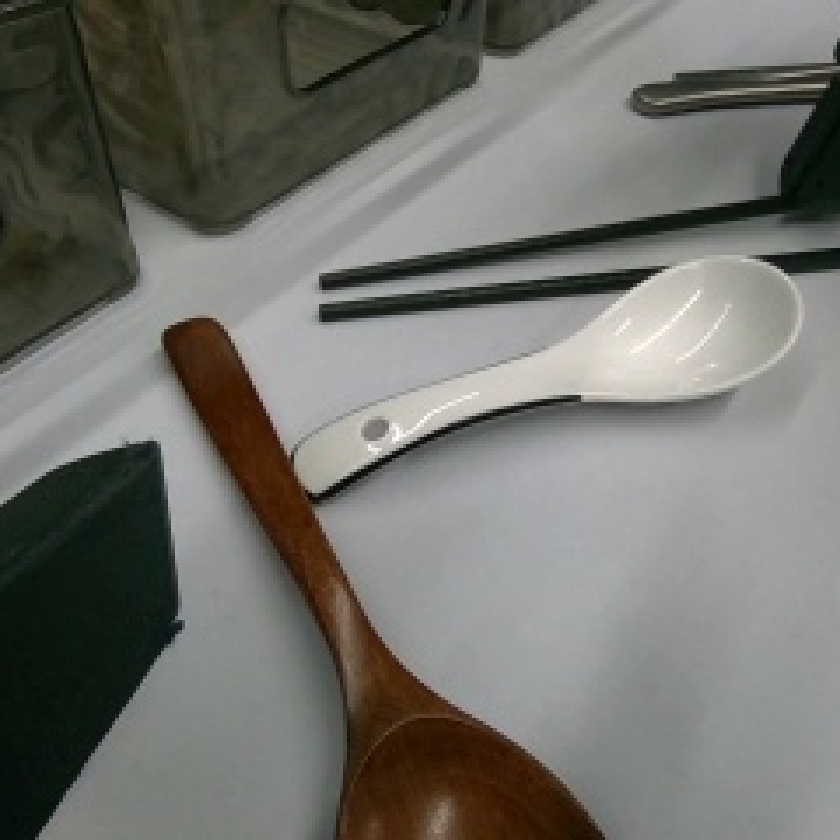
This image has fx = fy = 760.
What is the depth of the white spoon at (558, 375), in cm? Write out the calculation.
Physical span ~ 13.2 cm
Edge pixels: (296, 463), (798, 296)
Span in the image = sqrt((798 - 296)**2 + (463 - 296)**2) = 529 px
Depth = focal length * physical span / span in the image = 760 * 13.2 / 529 = 19.0 cm
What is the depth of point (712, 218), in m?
0.253
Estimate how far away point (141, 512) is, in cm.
7.7
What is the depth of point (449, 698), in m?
0.143
